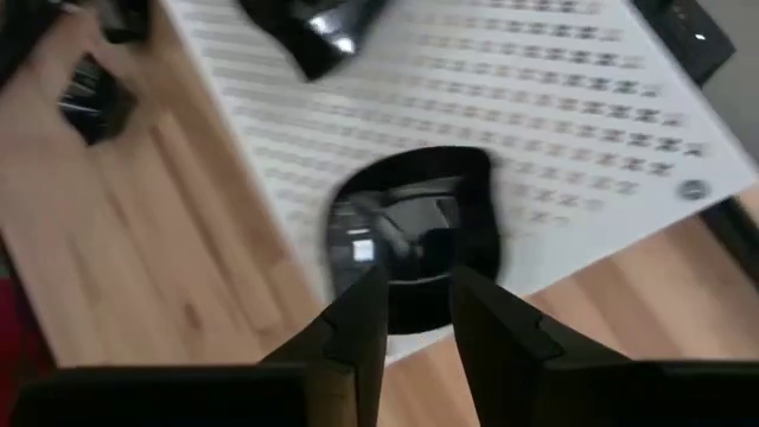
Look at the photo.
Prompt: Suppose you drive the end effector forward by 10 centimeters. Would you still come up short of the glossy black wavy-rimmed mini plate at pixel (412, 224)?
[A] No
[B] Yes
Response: [A] No

